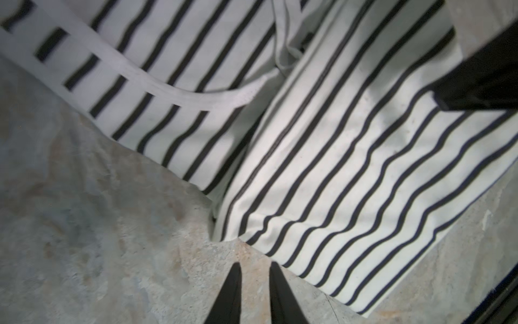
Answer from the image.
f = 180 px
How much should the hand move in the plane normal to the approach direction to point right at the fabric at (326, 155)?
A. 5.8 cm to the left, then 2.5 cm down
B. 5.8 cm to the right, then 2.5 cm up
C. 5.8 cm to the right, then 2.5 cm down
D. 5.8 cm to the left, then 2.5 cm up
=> B. 5.8 cm to the right, then 2.5 cm up
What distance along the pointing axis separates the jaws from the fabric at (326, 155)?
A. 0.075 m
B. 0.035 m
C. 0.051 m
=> A. 0.075 m
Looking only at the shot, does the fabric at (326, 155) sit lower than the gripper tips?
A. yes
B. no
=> B. no
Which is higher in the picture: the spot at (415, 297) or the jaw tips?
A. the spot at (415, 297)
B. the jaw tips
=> B. the jaw tips
